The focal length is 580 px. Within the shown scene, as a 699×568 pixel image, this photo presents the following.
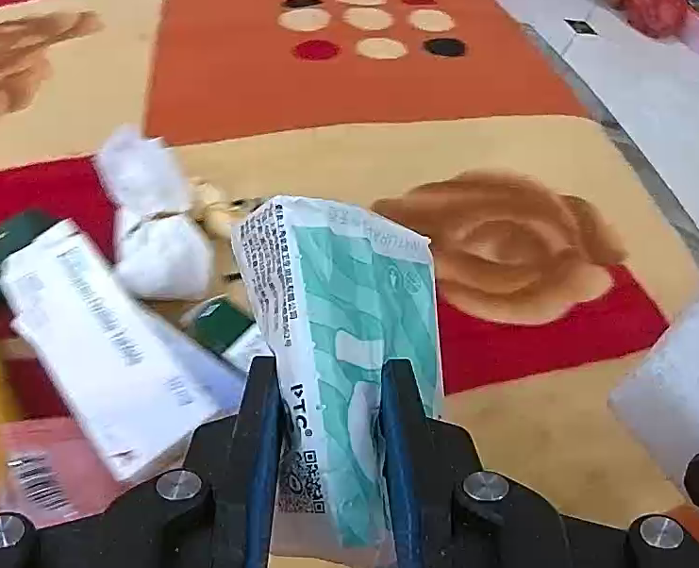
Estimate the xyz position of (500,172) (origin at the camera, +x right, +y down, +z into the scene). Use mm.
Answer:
(92, -67, 342)

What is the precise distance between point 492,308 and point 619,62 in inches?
58.90

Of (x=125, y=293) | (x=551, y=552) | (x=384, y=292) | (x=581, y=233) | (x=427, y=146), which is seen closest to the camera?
(x=551, y=552)

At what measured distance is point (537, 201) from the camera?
13.00 inches

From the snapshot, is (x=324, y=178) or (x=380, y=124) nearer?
(x=324, y=178)

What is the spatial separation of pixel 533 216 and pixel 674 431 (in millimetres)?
197

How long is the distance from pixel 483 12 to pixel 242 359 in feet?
1.316

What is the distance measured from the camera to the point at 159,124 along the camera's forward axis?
341mm

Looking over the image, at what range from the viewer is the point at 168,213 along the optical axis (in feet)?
0.872

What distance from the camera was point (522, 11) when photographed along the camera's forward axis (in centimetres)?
155.2

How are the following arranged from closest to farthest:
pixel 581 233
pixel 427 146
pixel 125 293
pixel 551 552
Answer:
1. pixel 551 552
2. pixel 125 293
3. pixel 581 233
4. pixel 427 146

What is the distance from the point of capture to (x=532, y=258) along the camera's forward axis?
302 millimetres

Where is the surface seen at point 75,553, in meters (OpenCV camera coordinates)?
(-0.037, 0.038, 0.068)

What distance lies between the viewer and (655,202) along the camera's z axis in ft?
1.130

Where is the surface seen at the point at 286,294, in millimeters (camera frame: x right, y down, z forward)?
(-12, 2, 111)

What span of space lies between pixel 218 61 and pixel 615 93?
49.74 inches

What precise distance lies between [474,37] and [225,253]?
29.3cm

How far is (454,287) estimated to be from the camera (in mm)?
287

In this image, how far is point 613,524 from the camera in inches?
8.58

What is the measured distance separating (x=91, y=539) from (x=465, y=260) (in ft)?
0.822

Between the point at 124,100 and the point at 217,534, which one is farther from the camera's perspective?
the point at 124,100

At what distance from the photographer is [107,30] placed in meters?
0.407
